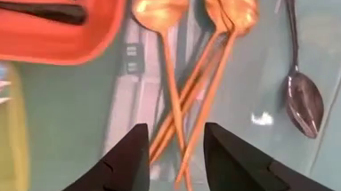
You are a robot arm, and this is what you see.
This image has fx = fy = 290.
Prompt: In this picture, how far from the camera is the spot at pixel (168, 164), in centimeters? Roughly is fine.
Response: 29 cm.

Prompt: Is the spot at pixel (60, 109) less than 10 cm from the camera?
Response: No.

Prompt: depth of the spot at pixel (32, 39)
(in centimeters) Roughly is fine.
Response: 21 cm.

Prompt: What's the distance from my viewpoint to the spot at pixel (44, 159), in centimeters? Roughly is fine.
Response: 25 cm.

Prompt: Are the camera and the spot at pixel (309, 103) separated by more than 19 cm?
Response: Yes.

